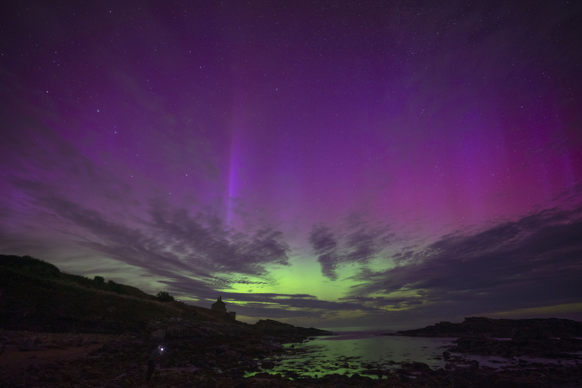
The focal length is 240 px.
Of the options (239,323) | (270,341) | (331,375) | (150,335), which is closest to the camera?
(331,375)

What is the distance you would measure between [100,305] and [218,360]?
20827 mm

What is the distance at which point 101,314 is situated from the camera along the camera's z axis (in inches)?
1191

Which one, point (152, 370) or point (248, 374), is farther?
point (248, 374)

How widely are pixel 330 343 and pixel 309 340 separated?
14368mm

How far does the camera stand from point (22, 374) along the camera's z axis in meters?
11.7

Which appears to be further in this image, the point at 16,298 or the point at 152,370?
the point at 16,298

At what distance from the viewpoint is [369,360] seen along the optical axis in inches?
1120

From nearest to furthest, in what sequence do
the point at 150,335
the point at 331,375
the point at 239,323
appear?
the point at 331,375
the point at 150,335
the point at 239,323

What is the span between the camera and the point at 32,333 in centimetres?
2105

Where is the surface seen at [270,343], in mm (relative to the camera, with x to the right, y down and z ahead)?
(-3748, 28014, 44000)

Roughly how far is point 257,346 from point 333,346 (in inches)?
922

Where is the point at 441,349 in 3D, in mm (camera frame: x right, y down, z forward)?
(24699, 25559, 38594)

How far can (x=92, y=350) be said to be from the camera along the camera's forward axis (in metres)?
19.0

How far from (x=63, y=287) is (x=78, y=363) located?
74.3 feet

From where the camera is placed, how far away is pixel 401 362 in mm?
25562

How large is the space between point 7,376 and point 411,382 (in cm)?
2237

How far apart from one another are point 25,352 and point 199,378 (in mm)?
11983

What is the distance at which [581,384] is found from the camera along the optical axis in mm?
15422

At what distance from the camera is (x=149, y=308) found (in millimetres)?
39438

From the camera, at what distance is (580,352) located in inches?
1223

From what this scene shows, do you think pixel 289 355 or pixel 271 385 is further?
pixel 289 355

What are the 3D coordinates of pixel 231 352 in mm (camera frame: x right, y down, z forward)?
(-6634, 17634, 26172)
